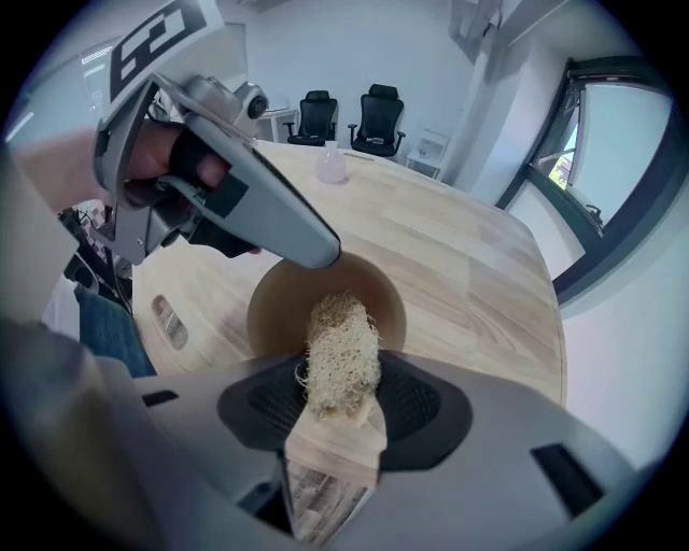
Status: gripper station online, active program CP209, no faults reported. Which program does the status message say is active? The active program is CP209.
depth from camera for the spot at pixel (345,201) Approximately 325 mm.
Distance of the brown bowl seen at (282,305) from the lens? Looks like 126 mm.
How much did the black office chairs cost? The photo can't tell me what the chairs cost.
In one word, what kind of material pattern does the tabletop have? Woodgrain
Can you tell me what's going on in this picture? A gripper holds a pale fibrous scrubber at a bowl on a table, while a hand works a second grey gripper nearby and two office chairs stand in the background.
